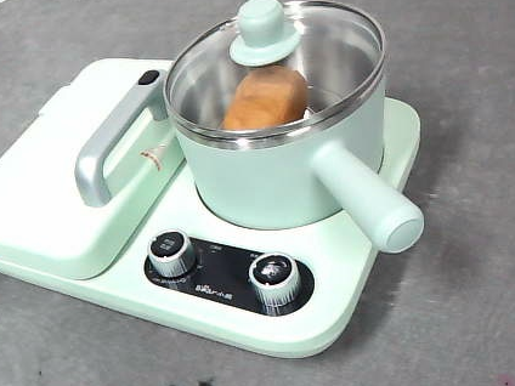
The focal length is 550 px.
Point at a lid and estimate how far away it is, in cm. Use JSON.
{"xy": [275, 67], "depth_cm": 37.6}
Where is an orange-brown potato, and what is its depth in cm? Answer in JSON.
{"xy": [266, 97], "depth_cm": 37.9}
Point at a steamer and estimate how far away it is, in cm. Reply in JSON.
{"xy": [282, 165], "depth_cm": 36.0}
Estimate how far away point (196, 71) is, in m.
0.410
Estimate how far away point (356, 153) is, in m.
0.371
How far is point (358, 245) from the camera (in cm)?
38.3
